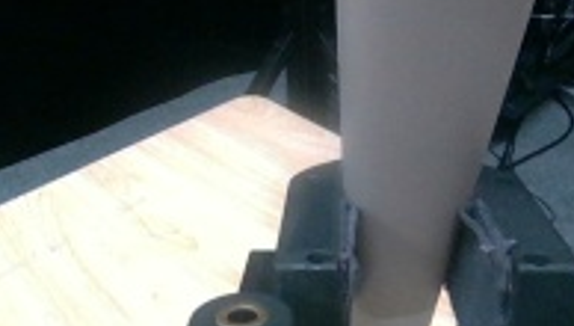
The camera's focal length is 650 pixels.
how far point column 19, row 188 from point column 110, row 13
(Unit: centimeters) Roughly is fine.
46 centimeters

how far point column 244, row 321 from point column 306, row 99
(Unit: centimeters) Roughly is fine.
164 centimeters

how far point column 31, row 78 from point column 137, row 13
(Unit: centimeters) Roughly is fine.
29 centimeters

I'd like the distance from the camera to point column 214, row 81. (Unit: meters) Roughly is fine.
1.82 meters

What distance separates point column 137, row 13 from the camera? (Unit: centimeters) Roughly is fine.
157 centimeters

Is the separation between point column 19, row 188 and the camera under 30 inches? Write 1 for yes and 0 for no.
0

